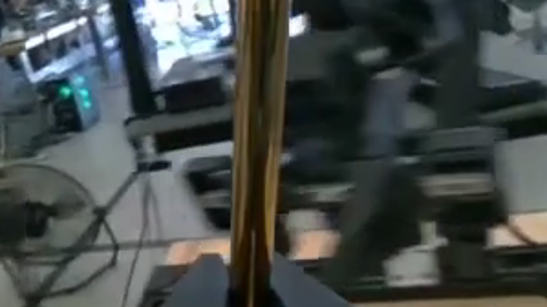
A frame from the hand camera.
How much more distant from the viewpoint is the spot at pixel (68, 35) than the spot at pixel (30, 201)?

2.55 metres

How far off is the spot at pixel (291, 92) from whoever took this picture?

0.34 metres

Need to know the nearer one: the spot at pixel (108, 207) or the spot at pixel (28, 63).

The spot at pixel (108, 207)

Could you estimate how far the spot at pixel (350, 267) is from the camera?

0.30 metres

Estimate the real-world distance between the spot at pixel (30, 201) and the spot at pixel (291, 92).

2.31 metres

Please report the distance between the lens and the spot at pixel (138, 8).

1.02 metres

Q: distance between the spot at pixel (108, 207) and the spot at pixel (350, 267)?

3.07 metres

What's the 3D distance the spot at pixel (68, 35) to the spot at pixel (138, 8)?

4.27 metres

